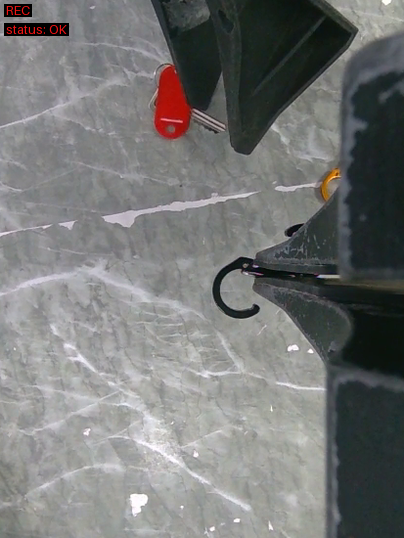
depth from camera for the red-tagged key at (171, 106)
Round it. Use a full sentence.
Measured from the camera, the red-tagged key at (171, 106) is 0.24 m away.
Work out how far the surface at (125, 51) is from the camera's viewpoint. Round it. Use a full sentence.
The estimated depth of the surface at (125, 51) from the camera is 0.25 m.
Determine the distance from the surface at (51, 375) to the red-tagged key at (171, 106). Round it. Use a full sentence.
The estimated distance from the red-tagged key at (171, 106) to the surface at (51, 375) is 0.19 m.
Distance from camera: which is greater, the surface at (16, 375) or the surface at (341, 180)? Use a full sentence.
Comparing the surface at (341, 180) and the surface at (16, 375), the more distant object is the surface at (16, 375).
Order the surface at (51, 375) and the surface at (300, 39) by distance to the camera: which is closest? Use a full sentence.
The nearer to the camera, of the surface at (51, 375) and the surface at (300, 39), is the surface at (300, 39).
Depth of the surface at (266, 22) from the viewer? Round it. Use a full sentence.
Looking through the camera, the surface at (266, 22) is about 0.16 m away.
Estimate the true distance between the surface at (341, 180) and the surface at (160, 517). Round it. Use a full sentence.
The real-world distance between the surface at (341, 180) and the surface at (160, 517) is approximately 0.27 m.
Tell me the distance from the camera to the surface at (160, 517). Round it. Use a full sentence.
From the lens, the surface at (160, 517) is about 0.24 m away.
